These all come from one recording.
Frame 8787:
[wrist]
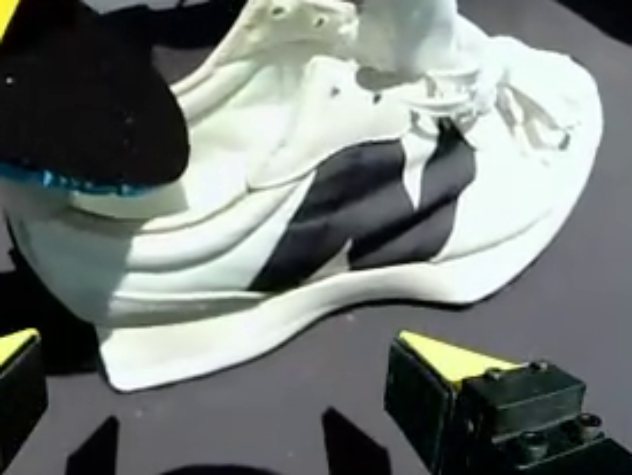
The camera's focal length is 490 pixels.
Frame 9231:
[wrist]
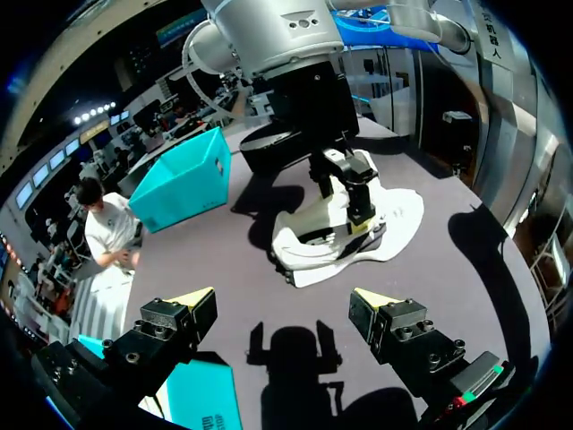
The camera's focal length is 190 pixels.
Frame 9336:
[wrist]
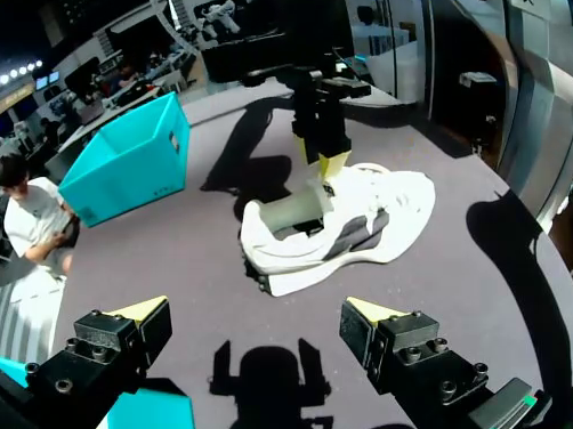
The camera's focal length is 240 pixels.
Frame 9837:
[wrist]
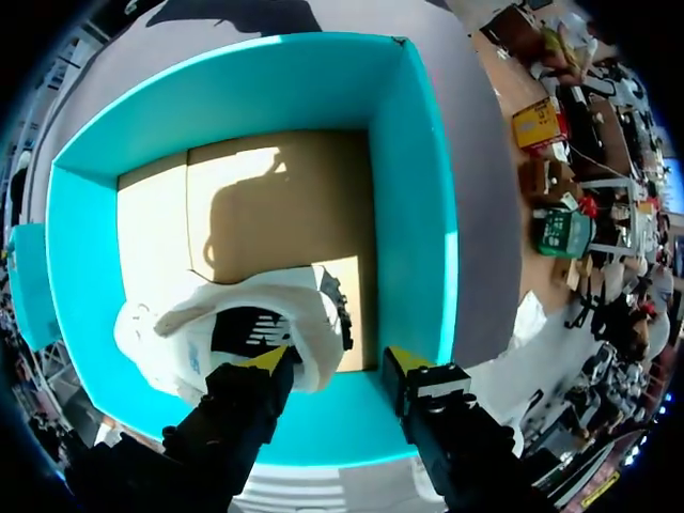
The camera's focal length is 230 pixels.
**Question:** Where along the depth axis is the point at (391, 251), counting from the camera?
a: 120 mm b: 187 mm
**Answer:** b

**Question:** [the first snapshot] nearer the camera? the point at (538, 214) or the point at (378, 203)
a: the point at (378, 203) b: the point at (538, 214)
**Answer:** a

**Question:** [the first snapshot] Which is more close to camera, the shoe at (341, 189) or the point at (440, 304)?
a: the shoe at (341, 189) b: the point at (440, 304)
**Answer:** a

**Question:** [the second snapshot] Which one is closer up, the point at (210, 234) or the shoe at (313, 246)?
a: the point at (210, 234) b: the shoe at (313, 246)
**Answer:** b

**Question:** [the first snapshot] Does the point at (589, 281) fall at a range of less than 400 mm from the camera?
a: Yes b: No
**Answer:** a

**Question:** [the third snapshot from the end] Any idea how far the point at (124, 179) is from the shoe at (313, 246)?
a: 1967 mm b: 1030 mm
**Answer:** a

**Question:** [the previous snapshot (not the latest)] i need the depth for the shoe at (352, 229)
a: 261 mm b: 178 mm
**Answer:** a

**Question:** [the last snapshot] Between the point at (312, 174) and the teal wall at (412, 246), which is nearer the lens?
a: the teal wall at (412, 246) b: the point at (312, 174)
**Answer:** a

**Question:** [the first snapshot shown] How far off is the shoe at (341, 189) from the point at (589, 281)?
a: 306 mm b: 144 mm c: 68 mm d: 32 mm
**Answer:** b

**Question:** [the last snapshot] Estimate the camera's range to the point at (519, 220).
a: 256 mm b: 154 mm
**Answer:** a

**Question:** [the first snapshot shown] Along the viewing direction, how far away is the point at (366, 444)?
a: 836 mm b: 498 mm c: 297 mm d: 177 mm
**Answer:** d

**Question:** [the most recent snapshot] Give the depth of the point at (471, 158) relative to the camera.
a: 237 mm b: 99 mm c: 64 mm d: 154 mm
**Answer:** a

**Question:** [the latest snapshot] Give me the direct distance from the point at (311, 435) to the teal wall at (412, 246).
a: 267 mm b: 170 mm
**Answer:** b

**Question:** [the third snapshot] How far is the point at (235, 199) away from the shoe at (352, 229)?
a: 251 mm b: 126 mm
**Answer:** a

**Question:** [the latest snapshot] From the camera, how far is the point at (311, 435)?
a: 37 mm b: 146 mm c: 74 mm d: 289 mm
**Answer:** b

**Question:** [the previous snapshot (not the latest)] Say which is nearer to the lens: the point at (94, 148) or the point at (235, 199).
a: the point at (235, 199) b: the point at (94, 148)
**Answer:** a

